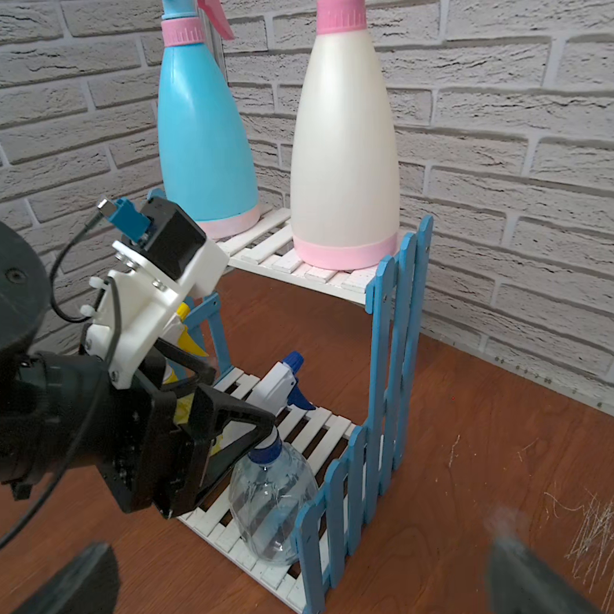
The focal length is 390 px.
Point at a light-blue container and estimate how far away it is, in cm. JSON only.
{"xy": [207, 163], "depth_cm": 32.9}
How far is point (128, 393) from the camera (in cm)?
21.3
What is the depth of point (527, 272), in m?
0.557
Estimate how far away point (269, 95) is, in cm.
74.7
